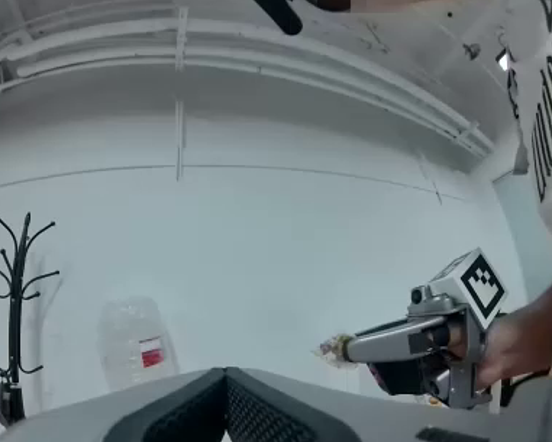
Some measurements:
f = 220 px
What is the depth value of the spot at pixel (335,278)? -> Estimated at 127.5 centimetres.
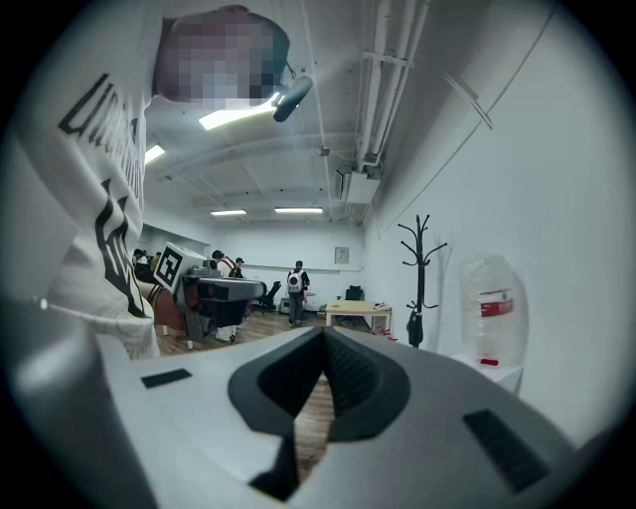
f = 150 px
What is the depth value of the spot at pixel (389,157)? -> Estimated at 217.8 centimetres.
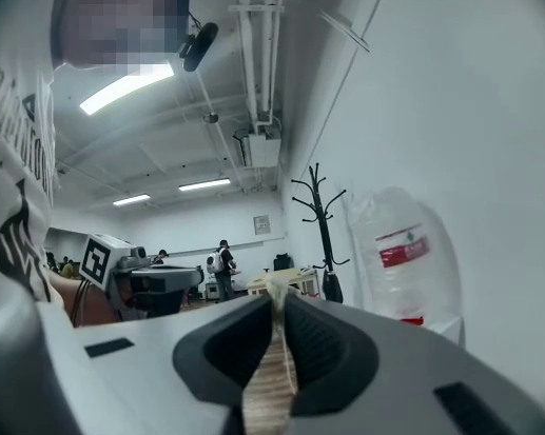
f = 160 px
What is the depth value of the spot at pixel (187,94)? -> Estimated at 192.9 centimetres.
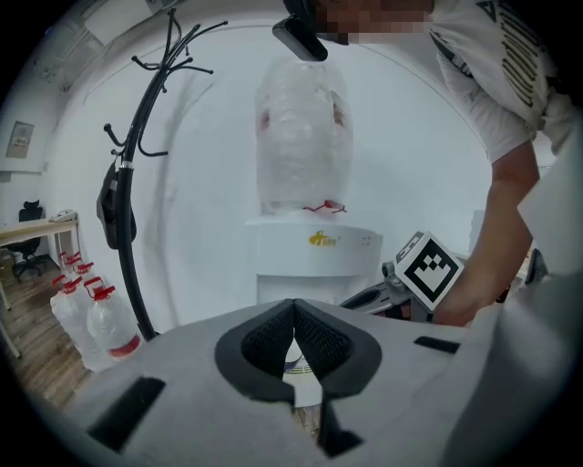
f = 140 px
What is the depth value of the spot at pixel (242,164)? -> Estimated at 47.4 centimetres.
